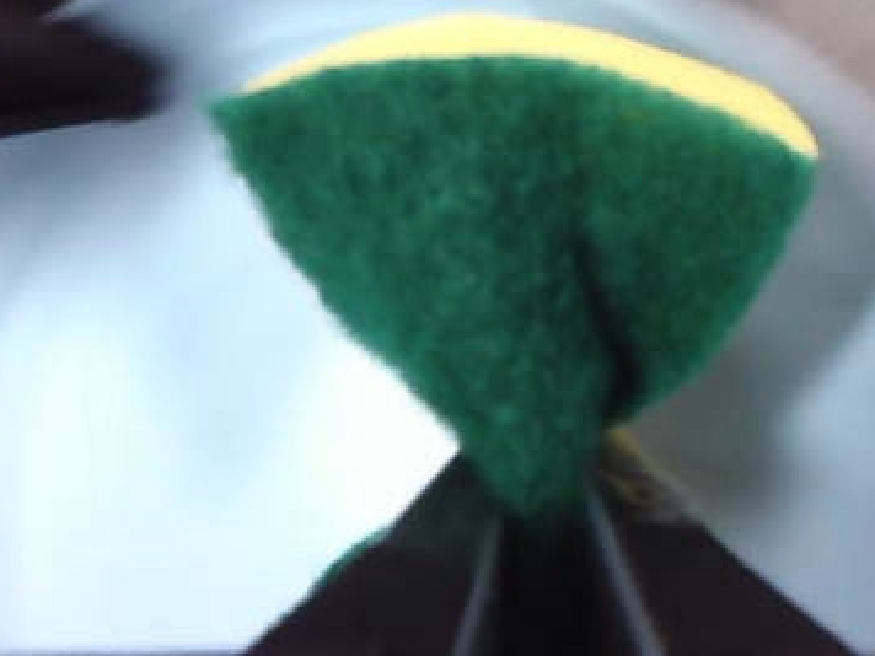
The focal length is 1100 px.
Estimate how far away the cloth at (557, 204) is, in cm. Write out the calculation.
True size ≈ 5.4 cm
Edges: (401, 27), (700, 366)
Size in pixels = √((700 − 401)² + (366 − 27)²) = 452 px
Depth = focal length × true size ÷ size in pixels = 1100 × 5.4 ÷ 452 = 13.1 cm
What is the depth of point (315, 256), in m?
0.12
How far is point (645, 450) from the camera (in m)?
0.28
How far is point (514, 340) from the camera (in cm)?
11.7
